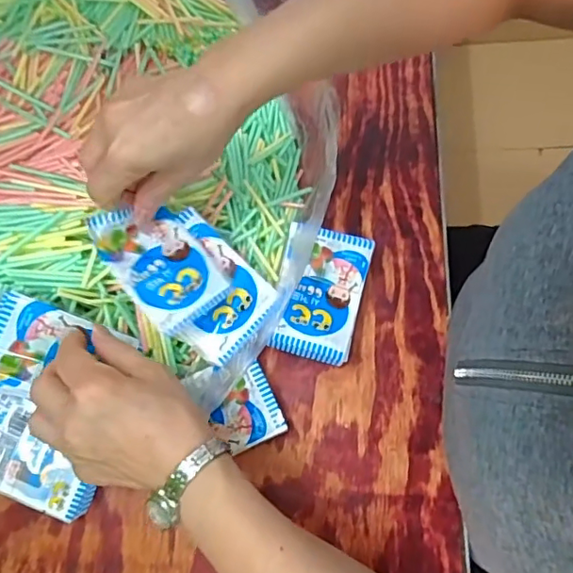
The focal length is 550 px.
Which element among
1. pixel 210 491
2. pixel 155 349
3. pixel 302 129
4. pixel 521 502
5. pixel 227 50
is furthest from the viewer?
pixel 302 129

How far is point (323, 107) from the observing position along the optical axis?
1.412 ft

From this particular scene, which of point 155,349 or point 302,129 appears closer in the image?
point 155,349

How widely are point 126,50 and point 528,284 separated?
0.39 metres

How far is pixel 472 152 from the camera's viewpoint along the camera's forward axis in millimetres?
887

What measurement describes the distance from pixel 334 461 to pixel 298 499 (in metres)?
0.04

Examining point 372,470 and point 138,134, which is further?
point 372,470

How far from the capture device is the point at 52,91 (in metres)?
0.46

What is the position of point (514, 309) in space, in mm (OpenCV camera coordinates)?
(108, 11, 260)

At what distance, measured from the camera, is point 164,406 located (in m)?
0.33

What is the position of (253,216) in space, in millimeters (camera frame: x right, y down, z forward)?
(-27, -59, 462)

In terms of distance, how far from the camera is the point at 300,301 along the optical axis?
1.460 ft

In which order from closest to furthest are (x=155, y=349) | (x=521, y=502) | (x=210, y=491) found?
(x=521, y=502)
(x=210, y=491)
(x=155, y=349)

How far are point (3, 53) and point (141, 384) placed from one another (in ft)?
1.02

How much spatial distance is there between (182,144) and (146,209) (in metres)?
0.07

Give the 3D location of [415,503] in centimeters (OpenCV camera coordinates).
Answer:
(10.2, 17.2, 43.4)

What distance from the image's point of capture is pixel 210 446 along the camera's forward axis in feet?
1.08

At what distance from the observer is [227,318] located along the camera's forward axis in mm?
422

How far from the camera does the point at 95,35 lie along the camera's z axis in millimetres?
469

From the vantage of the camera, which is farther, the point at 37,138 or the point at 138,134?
the point at 37,138

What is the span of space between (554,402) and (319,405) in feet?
0.81

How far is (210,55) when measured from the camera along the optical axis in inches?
13.95
